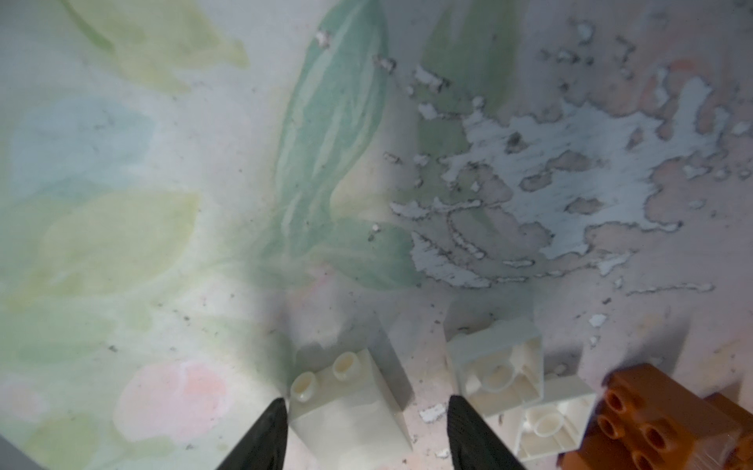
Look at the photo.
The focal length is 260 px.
Query: The brown lego near (x=673, y=431) needs to end up where the white lego near (x=492, y=390) is; how far left/right, up/down and forward/back should it go by the camera's axes?
Result: left 71 mm, then up 15 mm, then back 2 mm
Query: Is the white lego near (x=492, y=390) more than 20 mm wide from edge to edge? Yes or no?
Result: yes
